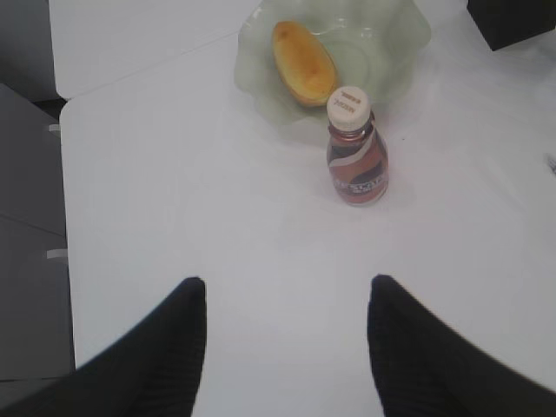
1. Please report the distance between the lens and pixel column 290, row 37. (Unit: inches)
19.0 in
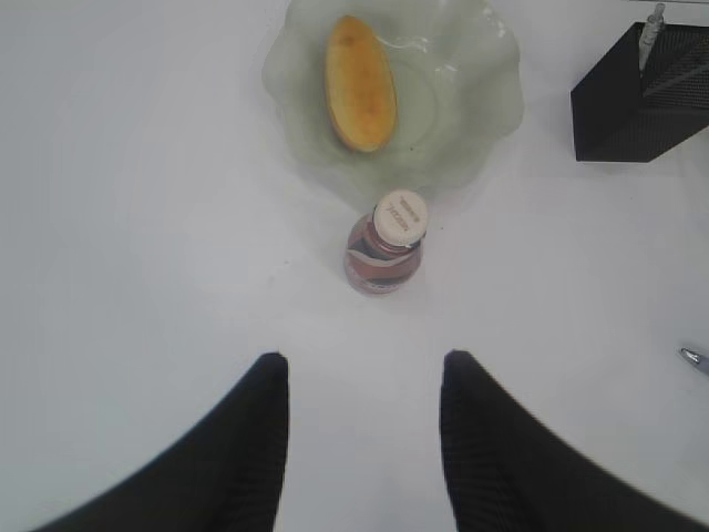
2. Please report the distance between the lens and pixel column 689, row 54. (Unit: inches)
17.4 in
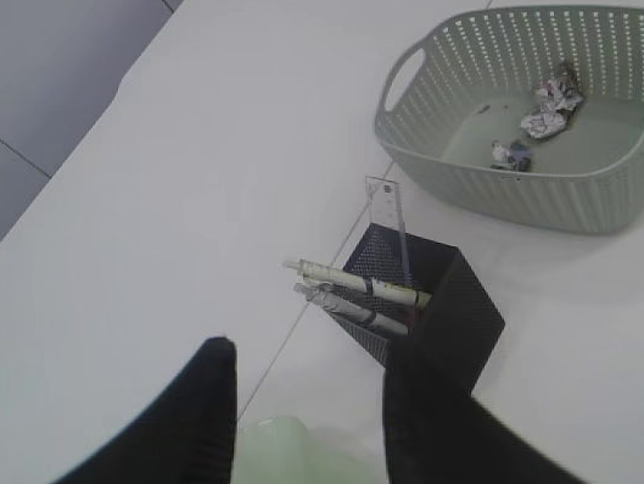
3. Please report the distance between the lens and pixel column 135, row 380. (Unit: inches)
23.8 in
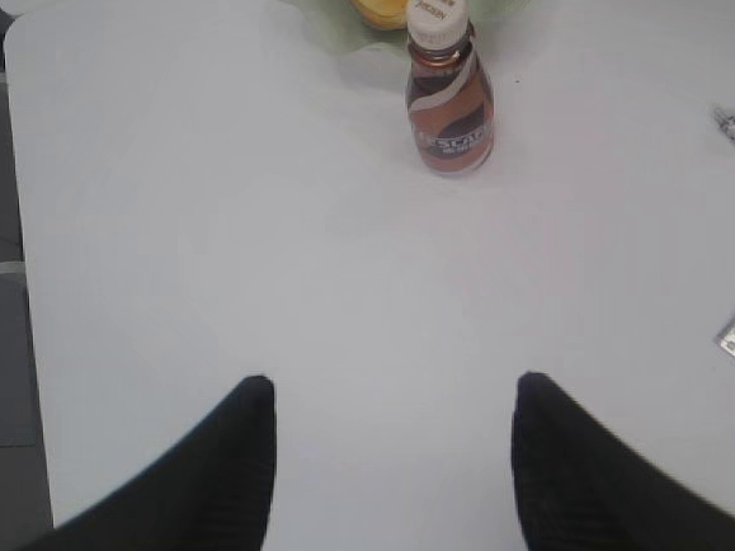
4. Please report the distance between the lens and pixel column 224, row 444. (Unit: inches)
3.6 in
